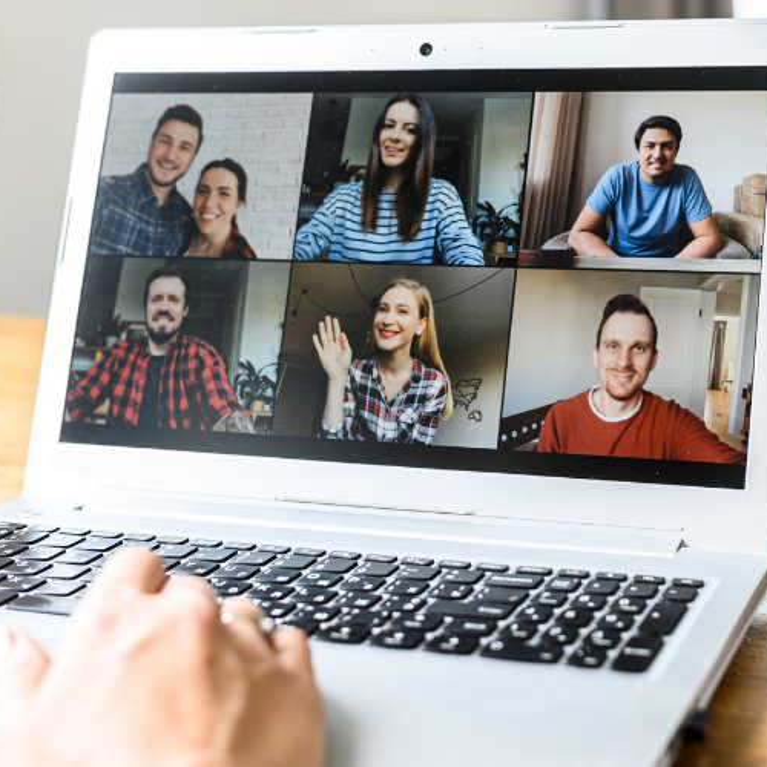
How long would the laptop hinge near (384,522) be if I held it up to a ruler? Use meters. Number only.
=> 0.282
What's the biggest dimension of the laptop screen near (427,267)? Use meters. Number only.
=> 0.322
From this vantage point, how far off is the laptop screen bezel near (434,485)? Use meters. Number only.
=> 0.912
